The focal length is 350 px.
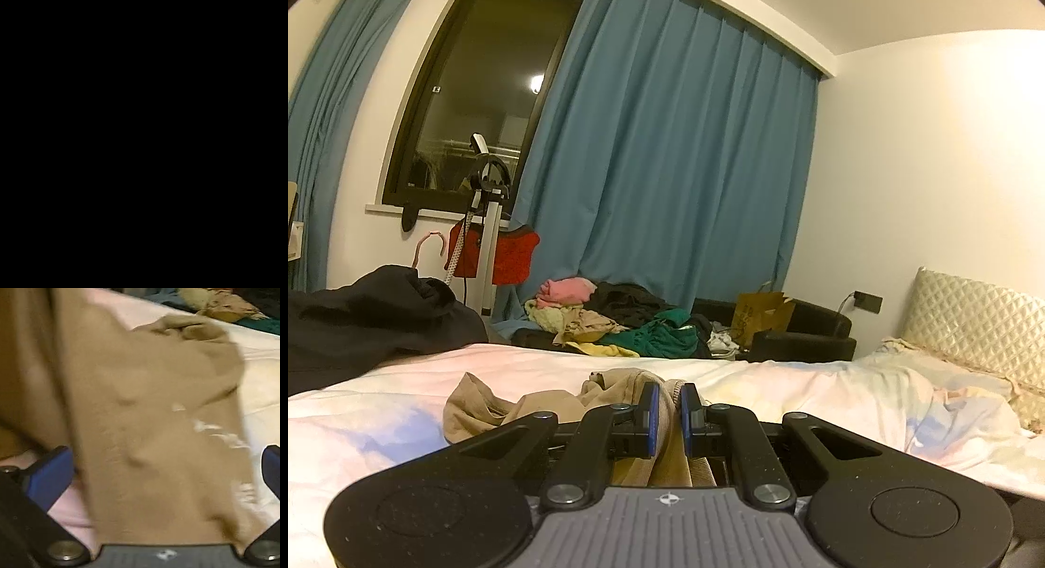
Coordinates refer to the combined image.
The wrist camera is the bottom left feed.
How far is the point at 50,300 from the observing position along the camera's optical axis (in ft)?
0.642

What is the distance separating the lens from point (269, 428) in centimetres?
42.9

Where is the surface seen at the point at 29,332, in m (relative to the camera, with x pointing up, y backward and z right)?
(0.058, -0.202, -0.070)

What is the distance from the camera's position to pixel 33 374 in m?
0.216

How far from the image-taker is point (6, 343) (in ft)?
0.675

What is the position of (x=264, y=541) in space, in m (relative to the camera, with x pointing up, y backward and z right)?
(-0.023, -0.063, 0.024)

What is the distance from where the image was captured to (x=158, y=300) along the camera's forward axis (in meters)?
1.394

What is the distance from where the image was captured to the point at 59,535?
0.222ft

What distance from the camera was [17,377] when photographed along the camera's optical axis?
21.8 centimetres

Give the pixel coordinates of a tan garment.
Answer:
(115, 397)

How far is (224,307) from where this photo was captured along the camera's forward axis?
1.183 meters
